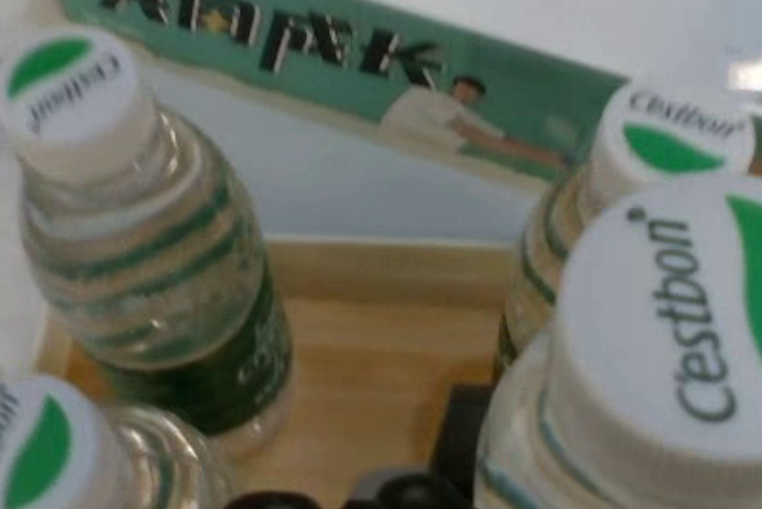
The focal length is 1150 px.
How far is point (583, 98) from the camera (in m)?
0.40
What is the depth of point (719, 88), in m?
0.47
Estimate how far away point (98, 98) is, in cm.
25.1
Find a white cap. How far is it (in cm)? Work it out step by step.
Position in the image: (73, 105)
Edges: (41, 35), (108, 177)
Span in the image = sqrt((108 - 41)**2 + (177 - 35)**2) = 157 px
Physical span ~ 3.6 cm
Distance from the camera = focal length * physical span / span in the image = 1150 * 3.6 / 157 = 26.4 cm
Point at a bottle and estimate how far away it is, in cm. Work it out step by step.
Position in the image: (141, 239)
Edges: (55, 309), (234, 176)
Span in the image = sqrt((234 - 55)**2 + (309 - 176)**2) = 223 px
Physical span ~ 5.7 cm
Distance from the camera = focal length * physical span / span in the image = 1150 * 5.7 / 223 = 29.4 cm
